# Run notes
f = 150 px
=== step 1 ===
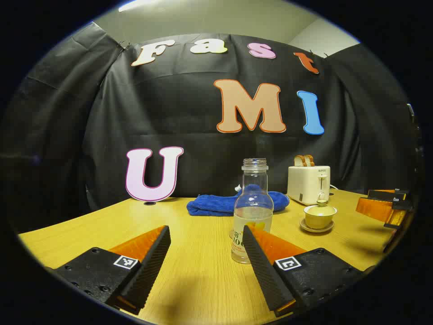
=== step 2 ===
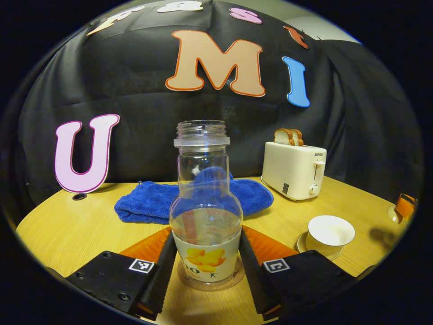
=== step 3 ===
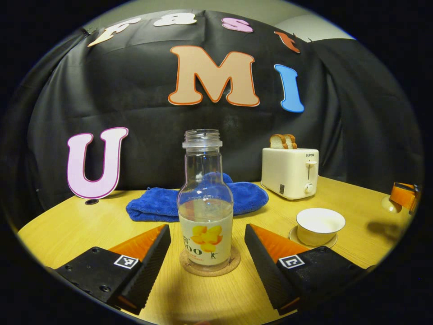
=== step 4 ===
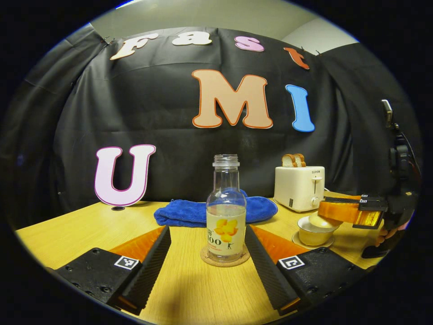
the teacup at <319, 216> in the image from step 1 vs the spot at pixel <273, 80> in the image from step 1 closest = the teacup at <319, 216> in the image from step 1
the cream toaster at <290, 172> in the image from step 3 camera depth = 35.9 cm
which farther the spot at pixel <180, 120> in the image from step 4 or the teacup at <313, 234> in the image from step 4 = the spot at pixel <180, 120> in the image from step 4
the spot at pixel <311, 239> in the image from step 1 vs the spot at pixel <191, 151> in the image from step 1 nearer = the spot at pixel <311, 239> in the image from step 1
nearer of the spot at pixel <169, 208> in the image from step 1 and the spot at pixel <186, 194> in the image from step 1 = the spot at pixel <169, 208> in the image from step 1
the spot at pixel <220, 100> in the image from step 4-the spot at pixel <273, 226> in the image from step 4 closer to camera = the spot at pixel <273, 226> in the image from step 4
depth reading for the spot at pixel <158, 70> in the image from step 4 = 50.5 cm
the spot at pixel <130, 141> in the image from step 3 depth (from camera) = 44.2 cm
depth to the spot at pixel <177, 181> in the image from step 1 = 65.7 cm
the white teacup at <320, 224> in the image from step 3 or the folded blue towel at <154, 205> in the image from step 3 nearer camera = the white teacup
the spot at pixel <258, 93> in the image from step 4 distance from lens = 57.9 cm
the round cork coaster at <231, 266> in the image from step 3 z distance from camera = 14.3 cm
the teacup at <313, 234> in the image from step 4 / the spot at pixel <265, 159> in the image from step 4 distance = 47.0 cm
